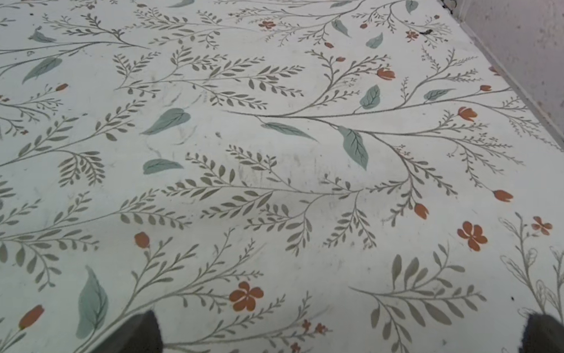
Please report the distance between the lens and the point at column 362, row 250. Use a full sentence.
The z-distance from the camera to the point at column 362, row 250 is 0.209 metres.
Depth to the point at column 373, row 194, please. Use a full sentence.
Along the camera's viewing axis, the point at column 373, row 194 is 0.231 metres out.
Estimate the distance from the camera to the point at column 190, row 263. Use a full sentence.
The point at column 190, row 263 lies at roughly 0.210 metres from the camera.
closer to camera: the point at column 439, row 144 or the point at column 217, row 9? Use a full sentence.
In the comparison between the point at column 439, row 144 and the point at column 217, row 9, the closer to the camera is the point at column 439, row 144.
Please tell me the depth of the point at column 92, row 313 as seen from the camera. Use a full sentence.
Along the camera's viewing axis, the point at column 92, row 313 is 0.198 metres out.
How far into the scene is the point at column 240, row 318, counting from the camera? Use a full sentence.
The camera sees the point at column 240, row 318 at a depth of 0.192 metres.
